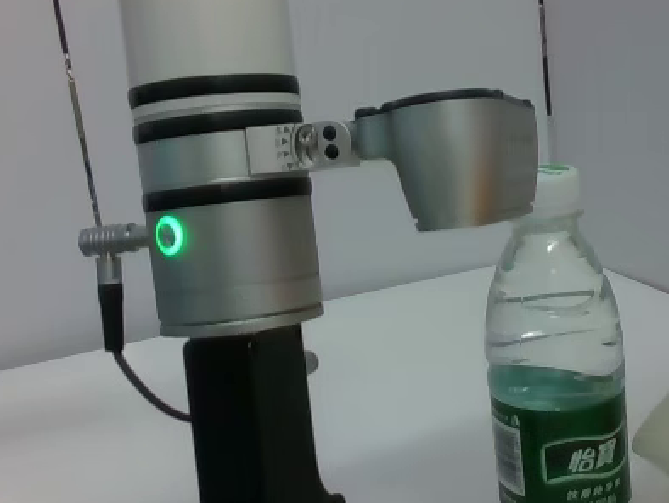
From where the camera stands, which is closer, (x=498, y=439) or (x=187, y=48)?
(x=187, y=48)

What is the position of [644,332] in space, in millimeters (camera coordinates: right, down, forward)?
(225, 59, 735)

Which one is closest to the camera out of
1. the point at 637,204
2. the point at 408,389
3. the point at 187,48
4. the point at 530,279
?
the point at 187,48

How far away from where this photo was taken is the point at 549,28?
908 mm

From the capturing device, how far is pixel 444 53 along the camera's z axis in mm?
898

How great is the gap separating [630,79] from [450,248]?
0.765ft

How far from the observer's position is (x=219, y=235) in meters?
0.32

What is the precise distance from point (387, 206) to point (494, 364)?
19.01 inches

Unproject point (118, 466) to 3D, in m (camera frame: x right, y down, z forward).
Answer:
(-0.129, 0.129, 0.632)

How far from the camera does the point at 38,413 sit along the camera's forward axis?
736mm

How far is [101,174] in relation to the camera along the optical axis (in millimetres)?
845

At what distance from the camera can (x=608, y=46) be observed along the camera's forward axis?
0.82m

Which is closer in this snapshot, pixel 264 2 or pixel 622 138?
pixel 264 2

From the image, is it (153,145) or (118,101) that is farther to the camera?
(118,101)

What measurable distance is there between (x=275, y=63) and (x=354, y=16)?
560mm

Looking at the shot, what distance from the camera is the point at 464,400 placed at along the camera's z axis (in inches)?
25.93

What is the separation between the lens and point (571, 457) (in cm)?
42.9

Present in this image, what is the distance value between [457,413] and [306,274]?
0.33 m

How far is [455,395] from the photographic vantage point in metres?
0.67

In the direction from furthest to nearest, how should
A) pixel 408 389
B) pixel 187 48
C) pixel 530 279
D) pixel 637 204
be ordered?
pixel 637 204 > pixel 408 389 > pixel 530 279 > pixel 187 48

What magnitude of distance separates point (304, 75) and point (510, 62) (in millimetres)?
190

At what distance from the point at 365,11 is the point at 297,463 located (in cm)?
59.8

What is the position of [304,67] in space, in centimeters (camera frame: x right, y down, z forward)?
(-2.5, -15.5, 86.8)
